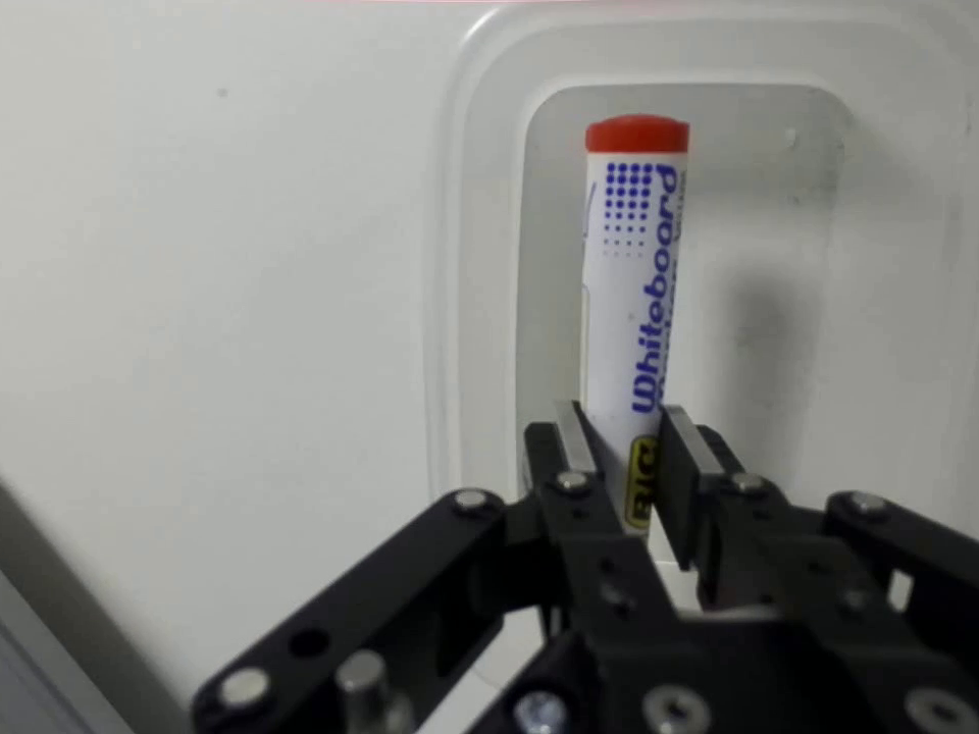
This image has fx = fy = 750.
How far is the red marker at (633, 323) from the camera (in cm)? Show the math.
Actual size ≈ 1.8 cm
Opposite edges: (582, 321), (672, 325)
Apparent size = √((672 − 582)² + (325 − 321)²) = 90 px
Distance = focal length × actual size ÷ apparent size = 750 × 1.8 ÷ 90 = 15.0 cm
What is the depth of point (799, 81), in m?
0.194
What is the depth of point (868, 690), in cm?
7.8
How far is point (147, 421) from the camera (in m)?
0.258
